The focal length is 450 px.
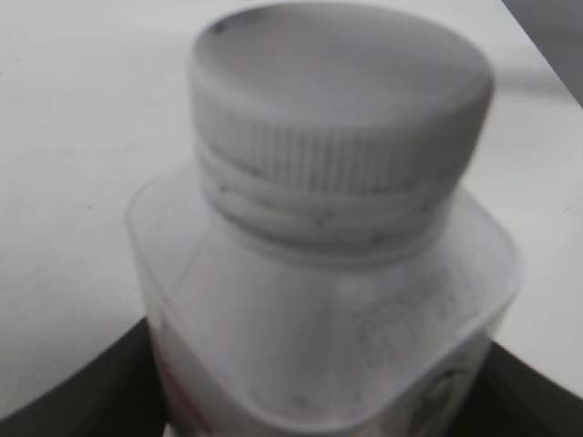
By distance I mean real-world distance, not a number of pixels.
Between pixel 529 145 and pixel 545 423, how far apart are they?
230mm

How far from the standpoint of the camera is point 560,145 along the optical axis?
0.265 m

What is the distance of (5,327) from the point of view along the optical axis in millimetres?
148

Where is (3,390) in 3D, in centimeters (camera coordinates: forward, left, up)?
(13.3, 8.5, -5.5)

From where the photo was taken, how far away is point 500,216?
0.704 ft

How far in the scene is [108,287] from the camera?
0.163 m

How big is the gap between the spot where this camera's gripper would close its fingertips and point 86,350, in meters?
0.074

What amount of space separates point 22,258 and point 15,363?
45 millimetres

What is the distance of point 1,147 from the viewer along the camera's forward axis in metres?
0.222

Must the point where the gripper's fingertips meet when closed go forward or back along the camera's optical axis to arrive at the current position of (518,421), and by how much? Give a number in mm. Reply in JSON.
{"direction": "back", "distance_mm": 48}

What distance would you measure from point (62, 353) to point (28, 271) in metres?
0.039

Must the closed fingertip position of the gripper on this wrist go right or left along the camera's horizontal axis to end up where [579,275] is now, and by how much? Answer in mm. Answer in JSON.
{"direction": "right", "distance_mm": 119}

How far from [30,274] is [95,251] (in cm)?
2.3

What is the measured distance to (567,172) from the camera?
0.804 feet

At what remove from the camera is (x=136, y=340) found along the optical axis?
0.096m

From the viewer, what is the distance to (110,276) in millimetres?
167

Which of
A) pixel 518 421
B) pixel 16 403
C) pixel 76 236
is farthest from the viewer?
pixel 76 236

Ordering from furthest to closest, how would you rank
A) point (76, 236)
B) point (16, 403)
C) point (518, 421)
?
point (76, 236), point (16, 403), point (518, 421)

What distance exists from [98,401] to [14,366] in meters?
0.084

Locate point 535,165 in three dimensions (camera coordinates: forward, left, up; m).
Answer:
(0.248, -0.134, 0.021)

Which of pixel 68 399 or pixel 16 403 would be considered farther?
pixel 16 403

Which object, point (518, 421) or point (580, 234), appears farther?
point (580, 234)

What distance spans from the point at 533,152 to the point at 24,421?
10.52 inches

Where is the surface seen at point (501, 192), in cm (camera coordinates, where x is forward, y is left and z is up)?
(22.8, -10.6, 0.6)

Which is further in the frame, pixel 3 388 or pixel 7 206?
pixel 7 206

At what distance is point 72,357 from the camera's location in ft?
0.469

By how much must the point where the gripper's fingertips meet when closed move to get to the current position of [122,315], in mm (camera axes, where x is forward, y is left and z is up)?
(36, 61, -3)
